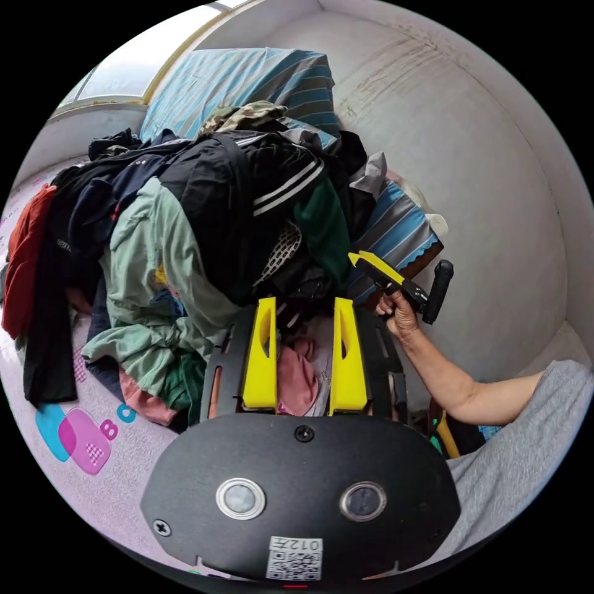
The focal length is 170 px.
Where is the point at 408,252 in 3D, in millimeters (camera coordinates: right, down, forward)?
(443, -205, 623)

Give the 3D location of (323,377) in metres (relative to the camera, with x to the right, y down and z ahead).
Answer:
(0.078, 0.265, 0.570)

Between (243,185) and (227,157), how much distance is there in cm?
6.7

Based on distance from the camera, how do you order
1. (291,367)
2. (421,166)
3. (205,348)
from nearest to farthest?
(205,348)
(291,367)
(421,166)

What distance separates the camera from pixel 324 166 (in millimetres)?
332

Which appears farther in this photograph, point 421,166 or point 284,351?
point 421,166

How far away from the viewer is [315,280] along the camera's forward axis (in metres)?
0.380

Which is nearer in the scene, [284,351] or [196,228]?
[196,228]

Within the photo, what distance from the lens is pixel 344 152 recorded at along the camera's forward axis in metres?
0.447

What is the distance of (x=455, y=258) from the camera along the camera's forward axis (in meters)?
0.997

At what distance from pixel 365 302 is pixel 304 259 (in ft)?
1.630

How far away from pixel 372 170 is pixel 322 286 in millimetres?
407

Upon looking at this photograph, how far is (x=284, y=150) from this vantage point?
0.931 feet

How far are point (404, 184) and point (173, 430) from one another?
4.123ft

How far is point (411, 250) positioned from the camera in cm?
61.8

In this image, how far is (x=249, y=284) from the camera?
34.8 cm

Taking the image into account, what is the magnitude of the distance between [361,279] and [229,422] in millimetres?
753

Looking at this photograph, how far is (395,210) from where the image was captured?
0.570 metres

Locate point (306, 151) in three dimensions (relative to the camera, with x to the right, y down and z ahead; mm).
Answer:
(11, -347, 312)

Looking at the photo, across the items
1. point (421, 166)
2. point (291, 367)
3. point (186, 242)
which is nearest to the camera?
point (186, 242)

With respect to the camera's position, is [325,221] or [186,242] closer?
[186,242]

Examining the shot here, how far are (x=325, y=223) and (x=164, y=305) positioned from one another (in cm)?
39.2

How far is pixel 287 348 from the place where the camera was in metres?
0.495
